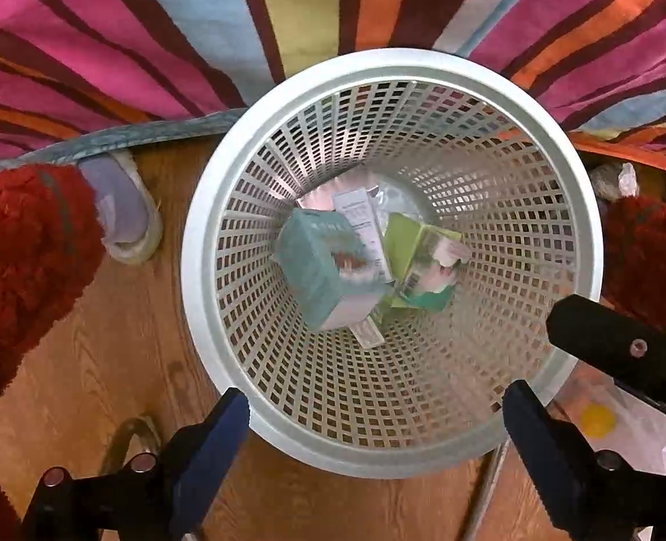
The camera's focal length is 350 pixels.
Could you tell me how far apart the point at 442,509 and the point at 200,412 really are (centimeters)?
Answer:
41.4 cm
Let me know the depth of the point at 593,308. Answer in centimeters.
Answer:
7.8 cm
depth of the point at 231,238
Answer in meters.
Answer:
0.196 m
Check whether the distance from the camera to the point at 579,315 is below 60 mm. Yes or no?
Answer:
No
